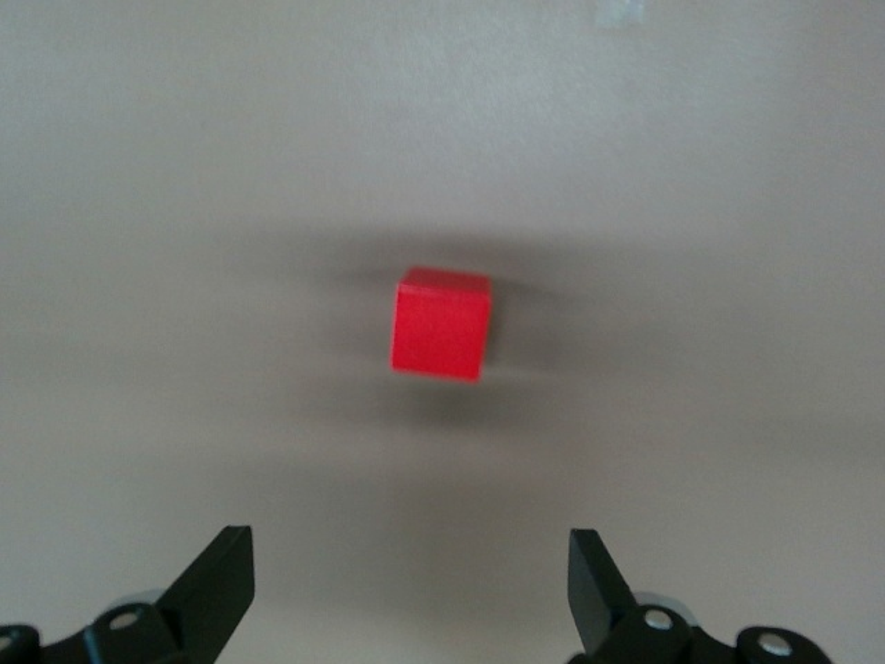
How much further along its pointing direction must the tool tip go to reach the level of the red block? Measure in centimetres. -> It's 11.9cm.
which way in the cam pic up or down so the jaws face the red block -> Up from the camera's view.
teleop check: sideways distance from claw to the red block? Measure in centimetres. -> It comes to 0.9cm right.
